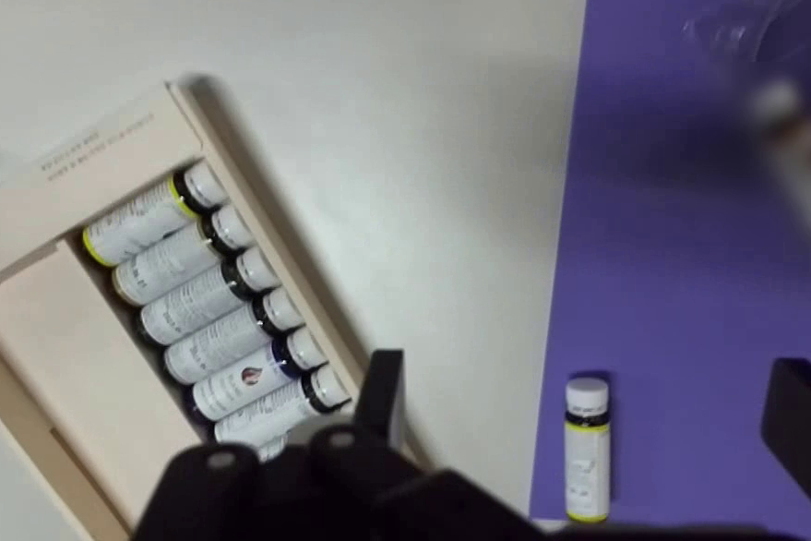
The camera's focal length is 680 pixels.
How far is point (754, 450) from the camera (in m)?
0.38
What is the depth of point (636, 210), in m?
0.35
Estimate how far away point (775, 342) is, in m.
0.36
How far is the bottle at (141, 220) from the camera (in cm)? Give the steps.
Actual size ~ 7.4 cm
Edges: (88, 251), (216, 178)
Size in pixels = sqrt((216 - 88)**2 + (251 - 178)**2) = 147 px
Depth = focal length * actual size / size in pixels = 680 * 7.4 / 147 = 34.2 cm
